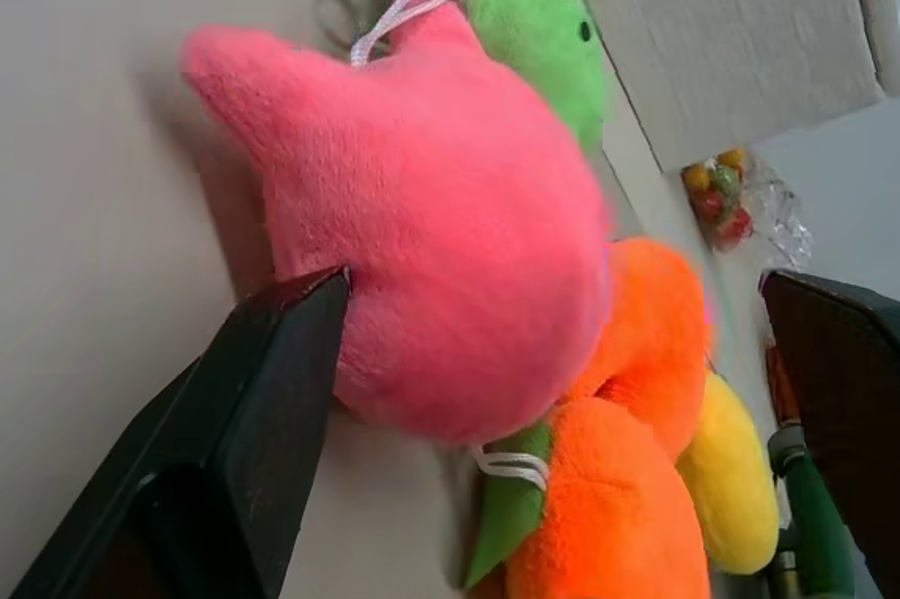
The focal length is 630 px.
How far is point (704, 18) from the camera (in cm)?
43.2
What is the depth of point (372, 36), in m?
0.16
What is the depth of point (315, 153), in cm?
10.5
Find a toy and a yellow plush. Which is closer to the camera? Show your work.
Toy: at (419, 169), depth ≈ 10.7 cm
Yellow plush: at (724, 469), depth ≈ 27.9 cm
Compare the depths: 10.7 < 27.9
Answer: toy
